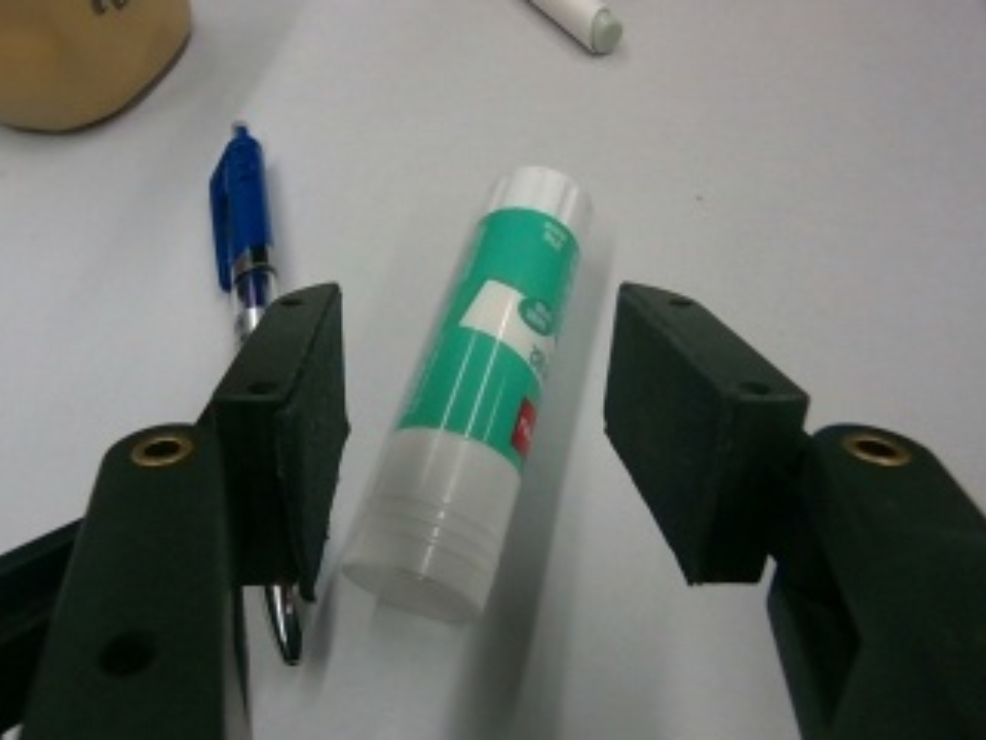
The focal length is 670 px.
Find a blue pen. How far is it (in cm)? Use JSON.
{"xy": [238, 183], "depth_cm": 17.8}
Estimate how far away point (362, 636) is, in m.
0.122
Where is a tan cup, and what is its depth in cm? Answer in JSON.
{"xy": [47, 63], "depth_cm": 19.0}
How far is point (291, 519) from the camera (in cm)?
8.0
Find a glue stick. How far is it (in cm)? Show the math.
Location: (448, 482)
Opposite edges: (421, 370), (538, 409)
Size in pixels = sqrt((538 - 421)^2 + (409 - 370)^2) = 123 px
Physical size ≈ 2.3 cm
Distance = focal length * physical size / size in pixels = 670 * 2.3 / 123 = 12.5 cm
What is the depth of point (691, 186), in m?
0.181
